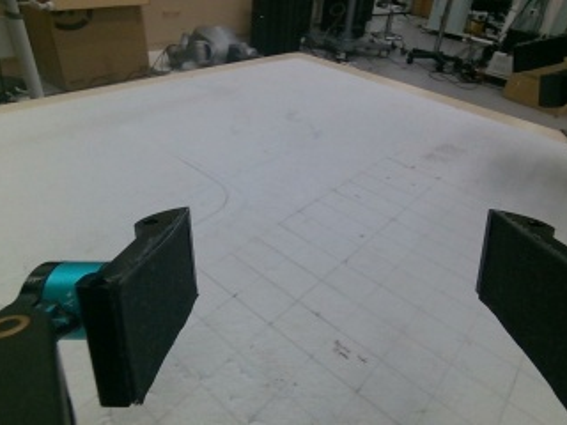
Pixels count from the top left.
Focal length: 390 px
### Measure the spot at (468, 337) to the spot at (245, 386), straight line. Measure in metres.
0.11 metres

### Estimate how far from the lens the spot at (225, 236) is. Measure in metres.
0.23 metres

### Check whether the distance from the camera to the spot at (279, 34) is below 2.1 metres. (Y/N)
N

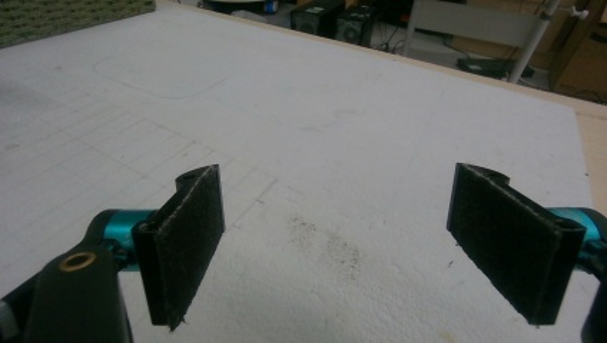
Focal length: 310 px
### Measure the spot at (161, 286) to the spot at (265, 90), straight line. Measure in metres.
0.27 metres

### Estimate how far from the lens the spot at (155, 225) is. Measure in metres.
0.07 metres

### Check whether the distance from the camera to the spot at (599, 135) is below 0.1 metres. (Y/N)
N

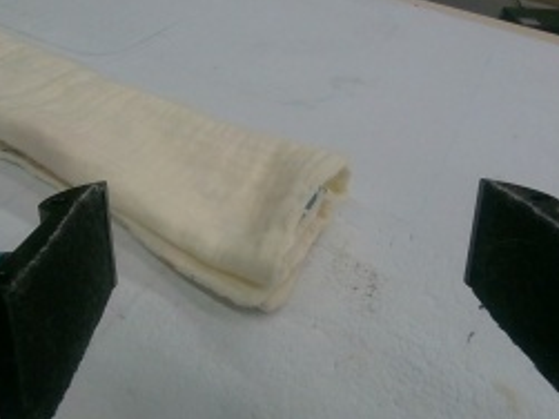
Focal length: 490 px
### Measure the spot at (488, 39) to the spot at (424, 250), straight line. Measure in metres.
0.24 metres

### Estimate how far from the lens the spot at (488, 39) is. Measure in metres.
0.37 metres

### Check whether the distance from the camera to the spot at (455, 181) is below 0.2 metres. (Y/N)
N

